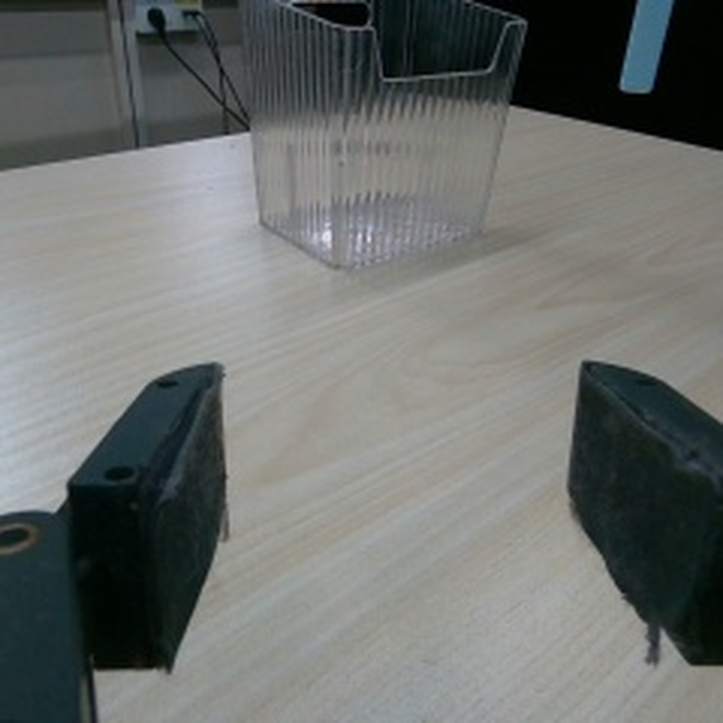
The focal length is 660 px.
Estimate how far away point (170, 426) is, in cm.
7.9
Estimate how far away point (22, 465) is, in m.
0.189
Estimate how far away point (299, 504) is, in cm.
18.1
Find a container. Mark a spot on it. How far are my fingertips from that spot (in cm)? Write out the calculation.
Where the fingertips would meet: pixel (405, 405), depth ≈ 11.4 cm
Container: pixel (359, 158), depth ≈ 28.5 cm
Forward = object depth - fingertip depth = 28.5 - 11.4 = 17.1 cm
Right of the fingertips ≈ -0.5 cm
Down from the fingertips ≈ -9.6 cm
Straight-line distance = √(forward² + right² + down²) = √(17.1² + (-0.5)² + (-9.6)²) = 19.6 cm
